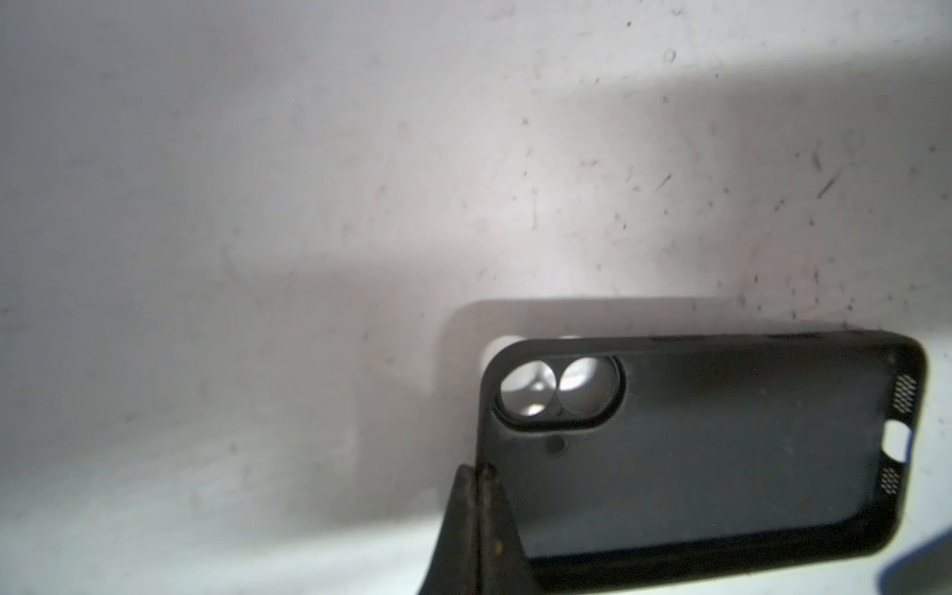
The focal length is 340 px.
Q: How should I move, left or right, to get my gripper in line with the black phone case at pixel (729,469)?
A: Right!
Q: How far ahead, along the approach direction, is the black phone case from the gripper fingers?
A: 1.2 cm in the pointing direction.
